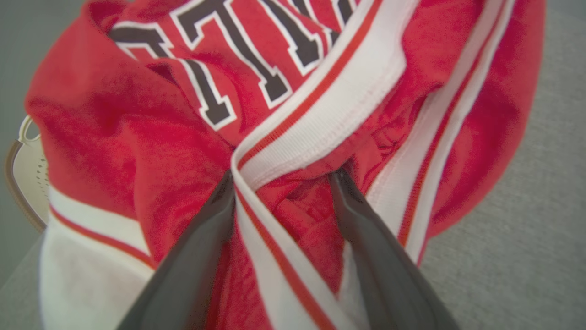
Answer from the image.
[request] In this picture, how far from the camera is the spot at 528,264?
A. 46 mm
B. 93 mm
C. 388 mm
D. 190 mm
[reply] B.
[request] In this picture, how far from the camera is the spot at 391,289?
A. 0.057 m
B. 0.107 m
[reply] A.
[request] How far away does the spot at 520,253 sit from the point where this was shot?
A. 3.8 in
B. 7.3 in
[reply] A.
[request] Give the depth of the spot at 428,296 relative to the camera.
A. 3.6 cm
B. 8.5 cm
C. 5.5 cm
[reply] C.
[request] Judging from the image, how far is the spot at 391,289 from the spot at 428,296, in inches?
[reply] 0.3 in
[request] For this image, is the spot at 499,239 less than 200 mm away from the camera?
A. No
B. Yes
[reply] B.
